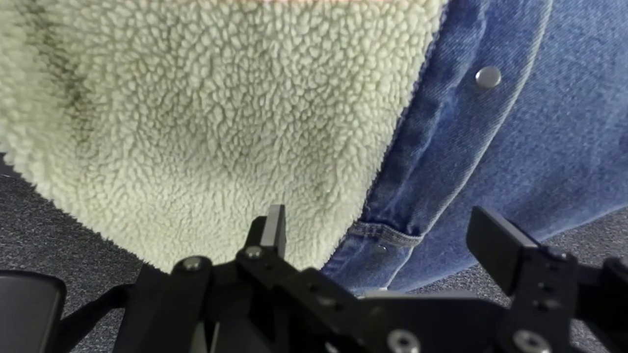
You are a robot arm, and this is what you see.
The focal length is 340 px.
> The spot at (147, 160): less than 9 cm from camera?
nope
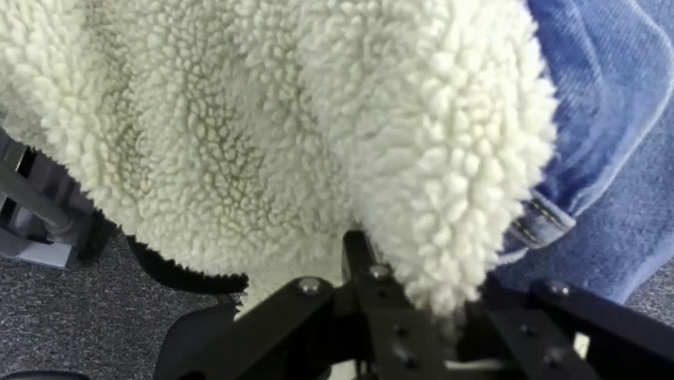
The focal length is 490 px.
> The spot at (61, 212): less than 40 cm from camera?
nope
